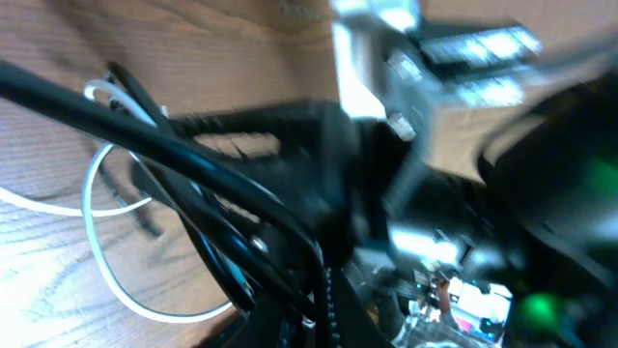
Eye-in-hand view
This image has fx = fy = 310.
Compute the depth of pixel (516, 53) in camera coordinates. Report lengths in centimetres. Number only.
8

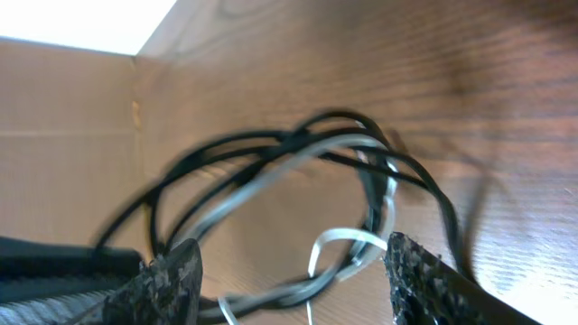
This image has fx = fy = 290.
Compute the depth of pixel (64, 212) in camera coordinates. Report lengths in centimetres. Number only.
73

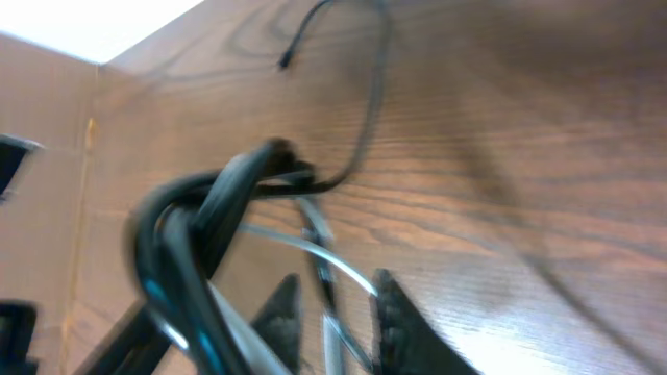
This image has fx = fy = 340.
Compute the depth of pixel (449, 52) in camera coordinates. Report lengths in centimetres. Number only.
27

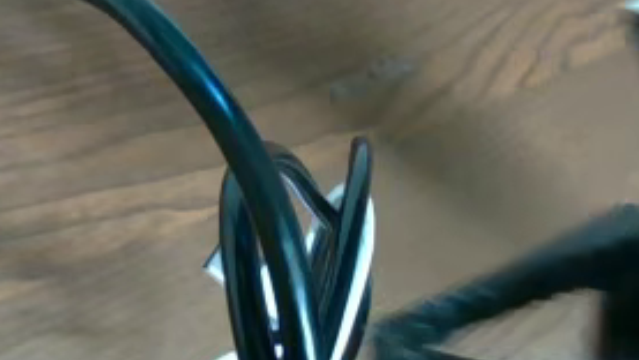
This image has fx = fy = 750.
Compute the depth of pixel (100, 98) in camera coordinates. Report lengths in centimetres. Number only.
38

